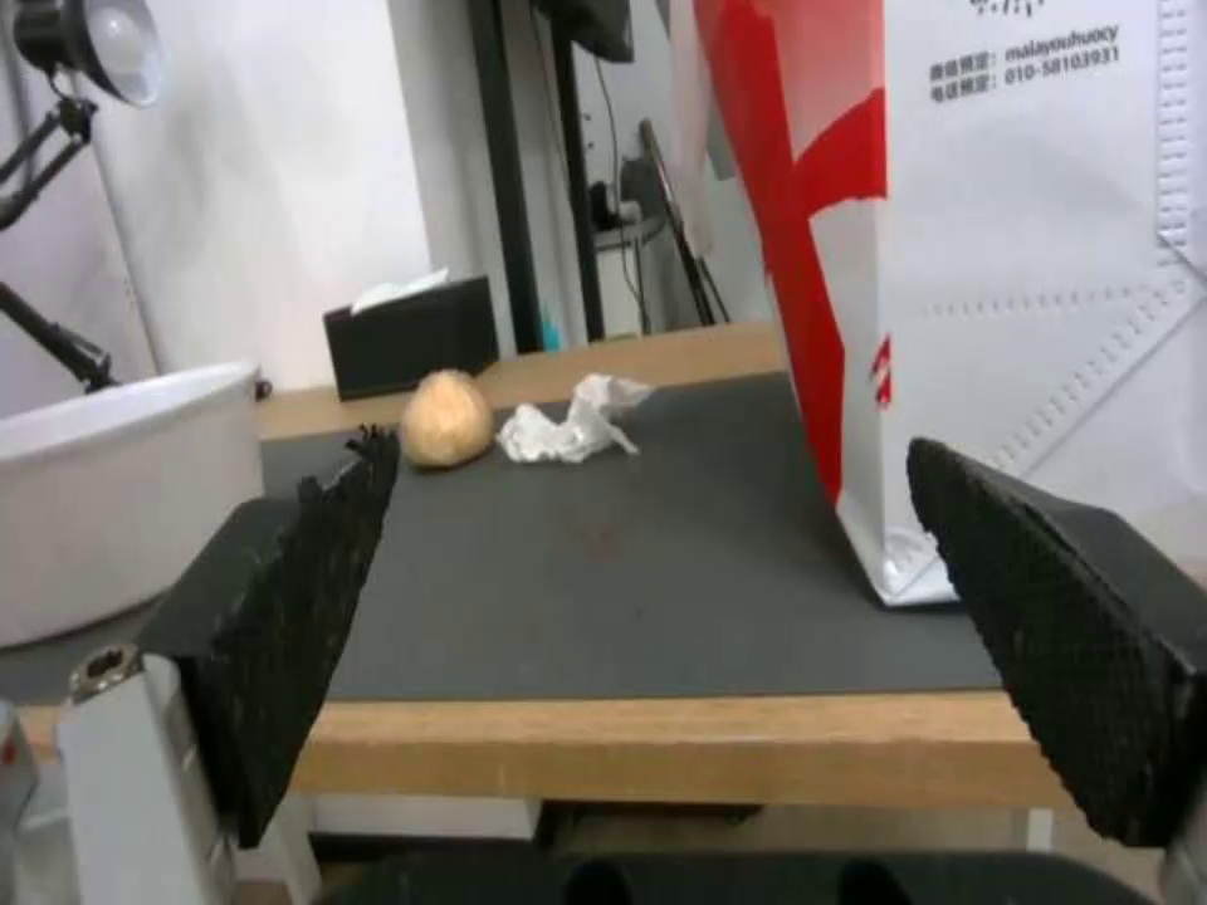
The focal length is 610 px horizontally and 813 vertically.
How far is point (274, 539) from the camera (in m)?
0.088
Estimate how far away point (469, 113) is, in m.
1.081
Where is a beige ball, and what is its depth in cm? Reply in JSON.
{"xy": [446, 416], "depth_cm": 52.0}
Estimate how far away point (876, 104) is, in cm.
23.9
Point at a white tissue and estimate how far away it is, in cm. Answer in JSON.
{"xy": [529, 438], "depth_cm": 51.3}
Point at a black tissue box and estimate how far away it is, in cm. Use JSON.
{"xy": [400, 341], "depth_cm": 85.4}
